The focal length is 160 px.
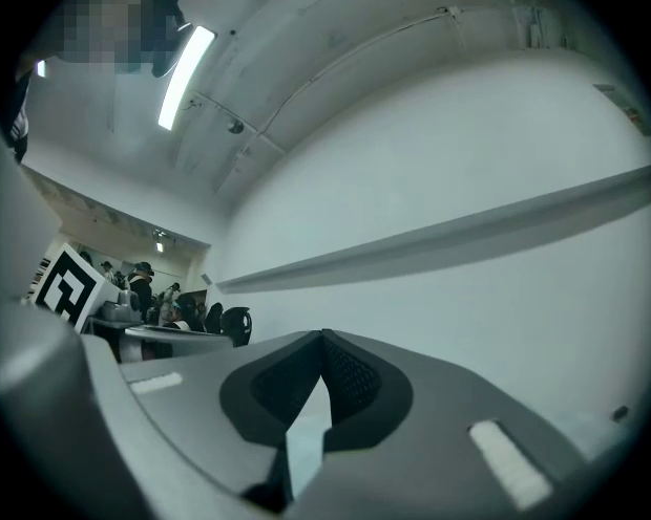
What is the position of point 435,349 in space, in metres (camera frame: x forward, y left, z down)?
(0.576, -0.488, 0.403)

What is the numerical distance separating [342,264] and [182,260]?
6594 millimetres

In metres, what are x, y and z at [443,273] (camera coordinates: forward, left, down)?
(0.649, -0.555, 0.065)

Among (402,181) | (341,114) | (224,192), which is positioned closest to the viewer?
(402,181)

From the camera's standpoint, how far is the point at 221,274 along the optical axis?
6.990 ft

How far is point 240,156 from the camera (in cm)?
177.6

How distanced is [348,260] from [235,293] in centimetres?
171.0

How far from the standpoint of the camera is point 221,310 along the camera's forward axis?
1.59m

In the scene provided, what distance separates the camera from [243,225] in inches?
79.81

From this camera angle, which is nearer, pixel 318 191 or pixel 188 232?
pixel 318 191

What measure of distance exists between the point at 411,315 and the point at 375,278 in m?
0.27

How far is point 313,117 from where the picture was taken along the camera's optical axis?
1.42 metres

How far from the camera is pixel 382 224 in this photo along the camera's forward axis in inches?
29.33

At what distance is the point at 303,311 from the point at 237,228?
5.777 ft

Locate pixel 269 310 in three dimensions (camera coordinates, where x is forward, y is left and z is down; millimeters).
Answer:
(1384, 516, 471)

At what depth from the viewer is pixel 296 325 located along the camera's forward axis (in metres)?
1.13

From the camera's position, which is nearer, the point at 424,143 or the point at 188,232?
the point at 424,143

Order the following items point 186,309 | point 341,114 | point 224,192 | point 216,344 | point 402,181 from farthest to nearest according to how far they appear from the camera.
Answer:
1. point 224,192
2. point 341,114
3. point 186,309
4. point 402,181
5. point 216,344

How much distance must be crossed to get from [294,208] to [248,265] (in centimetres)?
78.9

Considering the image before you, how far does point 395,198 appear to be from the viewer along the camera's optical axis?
73.5cm

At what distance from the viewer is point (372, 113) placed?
1.03 metres

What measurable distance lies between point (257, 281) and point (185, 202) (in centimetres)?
205.9

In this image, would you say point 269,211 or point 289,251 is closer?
point 289,251
